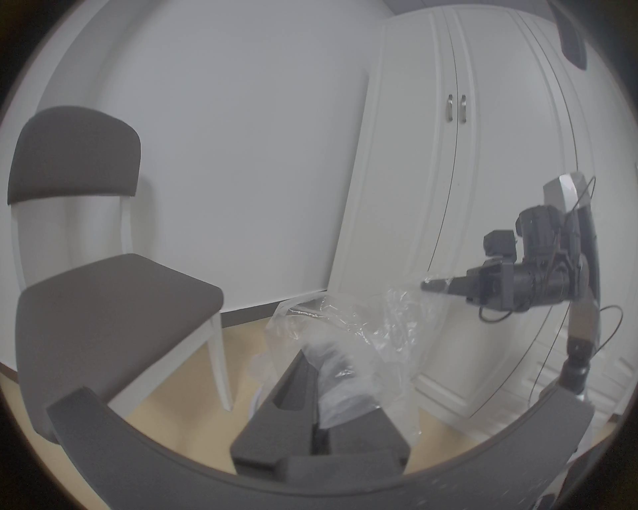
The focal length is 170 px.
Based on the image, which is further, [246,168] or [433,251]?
[246,168]

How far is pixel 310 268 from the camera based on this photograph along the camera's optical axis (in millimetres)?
1018

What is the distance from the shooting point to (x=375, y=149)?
0.59 metres

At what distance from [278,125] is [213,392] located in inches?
41.17

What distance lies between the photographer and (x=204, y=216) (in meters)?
0.56

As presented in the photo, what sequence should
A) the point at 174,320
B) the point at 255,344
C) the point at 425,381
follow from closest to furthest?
the point at 174,320
the point at 425,381
the point at 255,344

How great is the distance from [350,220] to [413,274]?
0.33 meters

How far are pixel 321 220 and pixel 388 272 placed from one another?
502mm

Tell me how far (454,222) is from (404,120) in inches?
16.28

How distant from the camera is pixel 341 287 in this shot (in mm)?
753

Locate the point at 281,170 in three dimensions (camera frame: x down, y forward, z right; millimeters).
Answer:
(-378, 701, -164)

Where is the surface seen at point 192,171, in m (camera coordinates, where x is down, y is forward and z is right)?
(-0.293, 0.474, -0.439)

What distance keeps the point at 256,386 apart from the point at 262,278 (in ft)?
1.58

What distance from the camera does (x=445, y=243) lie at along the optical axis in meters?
0.45

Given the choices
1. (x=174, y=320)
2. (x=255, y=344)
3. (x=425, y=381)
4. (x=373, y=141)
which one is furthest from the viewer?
(x=255, y=344)

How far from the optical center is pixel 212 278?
649 millimetres

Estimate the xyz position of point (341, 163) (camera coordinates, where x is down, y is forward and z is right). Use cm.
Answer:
(-53.0, 90.3, 12.7)

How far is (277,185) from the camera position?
2.336 feet

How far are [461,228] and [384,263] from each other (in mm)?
279

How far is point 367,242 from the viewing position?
651mm

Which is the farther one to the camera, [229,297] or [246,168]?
[229,297]

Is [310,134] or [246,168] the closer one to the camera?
[246,168]

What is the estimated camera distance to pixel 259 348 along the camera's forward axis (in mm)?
675
